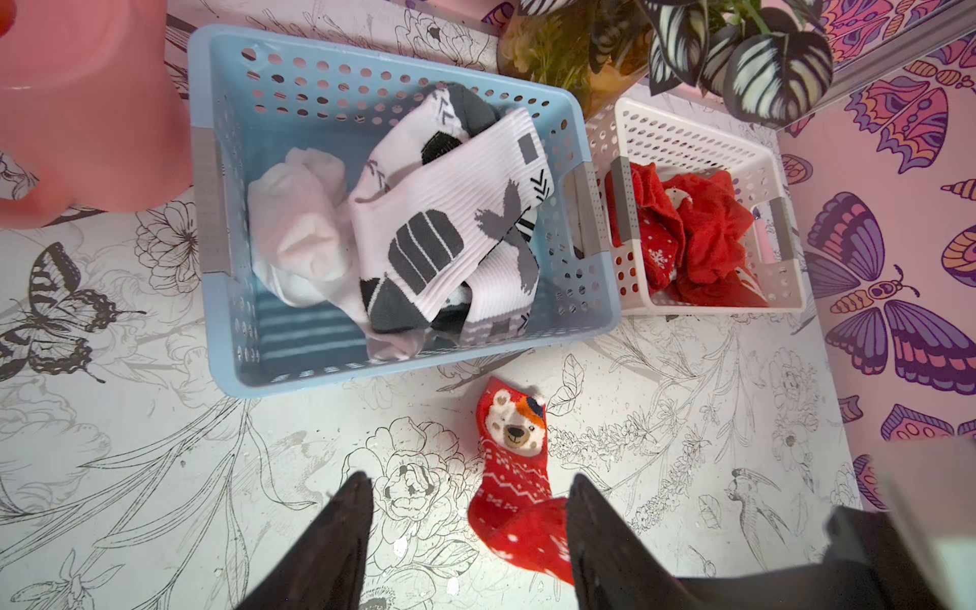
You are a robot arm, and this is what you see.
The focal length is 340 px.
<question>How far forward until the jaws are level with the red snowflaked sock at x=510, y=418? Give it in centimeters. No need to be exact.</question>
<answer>16 centimeters.</answer>
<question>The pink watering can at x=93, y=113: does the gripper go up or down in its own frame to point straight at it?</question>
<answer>Up.</answer>
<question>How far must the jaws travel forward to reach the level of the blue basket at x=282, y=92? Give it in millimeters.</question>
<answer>229 millimeters.</answer>
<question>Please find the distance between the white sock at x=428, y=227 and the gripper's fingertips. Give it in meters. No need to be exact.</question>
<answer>0.18 meters.</answer>
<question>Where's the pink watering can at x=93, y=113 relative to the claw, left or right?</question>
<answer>Left.</answer>
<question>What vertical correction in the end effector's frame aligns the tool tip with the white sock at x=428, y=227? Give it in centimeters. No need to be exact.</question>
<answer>Up 2 centimeters.</answer>
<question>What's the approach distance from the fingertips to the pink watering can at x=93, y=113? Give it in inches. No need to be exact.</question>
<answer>5 inches.</answer>
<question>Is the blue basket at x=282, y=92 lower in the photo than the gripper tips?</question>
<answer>No.</answer>
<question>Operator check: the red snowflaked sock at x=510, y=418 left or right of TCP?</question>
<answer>Right.</answer>
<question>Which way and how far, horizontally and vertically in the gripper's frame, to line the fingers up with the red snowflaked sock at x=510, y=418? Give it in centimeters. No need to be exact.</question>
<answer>Right 3 centimeters / down 13 centimeters.</answer>
